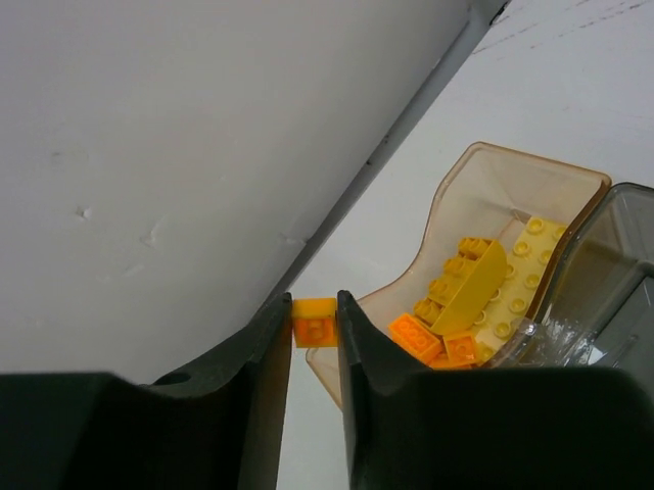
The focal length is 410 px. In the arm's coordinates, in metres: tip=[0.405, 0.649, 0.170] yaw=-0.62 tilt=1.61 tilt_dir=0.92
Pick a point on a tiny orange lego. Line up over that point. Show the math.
Tiny orange lego: pixel (315, 325)
Where the gripper would land: (314, 299)
Offset right in the image ≈ 0.001 m
Offset up in the image ≈ -0.012 m
Image right, in the arm's axes = (cos(yaw), sin(yaw)) = (cos(-0.62), sin(-0.62)) = (0.814, -0.581)
Image up, in the arm's axes = (-sin(yaw), cos(yaw)) = (0.581, 0.814)
Move = offset right × image right + offset up × image up = 0.001 × (0.814, -0.581) + (-0.012) × (0.581, 0.814) = (-0.006, -0.010) m
Goal = tip + move = (0.405, 0.649) + (-0.006, -0.010) = (0.399, 0.639) m
Length of the move = √((-0.006)² + (-0.010)²) = 0.012 m
Lined up to begin with (within 0.02 m)? 0.012 < 0.02, so yes
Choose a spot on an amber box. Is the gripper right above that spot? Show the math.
Amber box: pixel (480, 168)
Where the gripper would land: (314, 299)
Offset right in the image ≈ 0.064 m
Offset up in the image ≈ 0.106 m
Image right, in the arm's axes = (cos(yaw), sin(yaw)) = (cos(-0.62), sin(-0.62)) = (0.814, -0.581)
Image up, in the arm's axes = (-sin(yaw), cos(yaw)) = (0.581, 0.814)
Move = offset right × image right + offset up × image up = 0.064 × (0.814, -0.581) + 0.106 × (0.581, 0.814) = (0.114, 0.049) m
Goal = tip + move = (0.405, 0.649) + (0.114, 0.049) = (0.519, 0.698) m
Length of the move = √(0.114² + 0.049²) = 0.124 m
Lined up (within 0.02 m)? 0.124 ≥ 0.02, so no
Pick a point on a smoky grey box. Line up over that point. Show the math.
Smoky grey box: pixel (613, 265)
Where the gripper would land: (314, 299)
Offset right in the image ≈ 0.100 m
Offset up in the image ≈ 0.047 m
Image right, in the arm's axes = (cos(yaw), sin(yaw)) = (cos(-0.62), sin(-0.62)) = (0.814, -0.581)
Image up, in the arm's axes = (-sin(yaw), cos(yaw)) = (0.581, 0.814)
Move = offset right × image right + offset up × image up = 0.100 × (0.814, -0.581) + 0.047 × (0.581, 0.814) = (0.109, -0.020) m
Goal = tip + move = (0.405, 0.649) + (0.109, -0.020) = (0.514, 0.629) m
Length of the move = √(0.109² + (-0.020)²) = 0.111 m
Lined up to begin with (within 0.02 m)? 0.111 ≥ 0.02, so no
